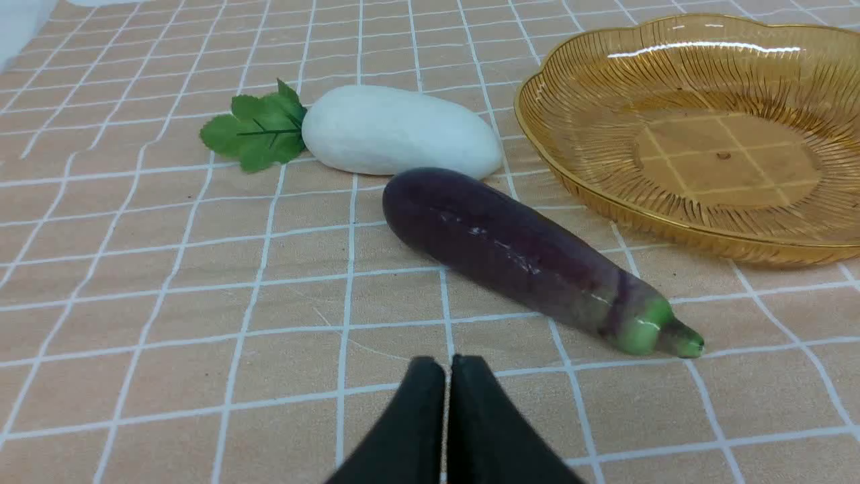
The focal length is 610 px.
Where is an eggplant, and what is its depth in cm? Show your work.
Position in the image: (452, 217)
Endpoints: (387, 184), (702, 350)
Apparent size = sqrt((702 - 387)^2 + (350 - 184)^2) = 356 px
Physical size ≈ 16.1 cm
Depth = focal length * physical size / apparent size = 610 * 16.1 / 356 = 27.6 cm
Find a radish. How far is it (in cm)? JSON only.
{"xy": [377, 130], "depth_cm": 34.6}
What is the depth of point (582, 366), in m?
0.257
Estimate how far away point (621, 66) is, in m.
0.414
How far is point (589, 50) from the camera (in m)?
0.408
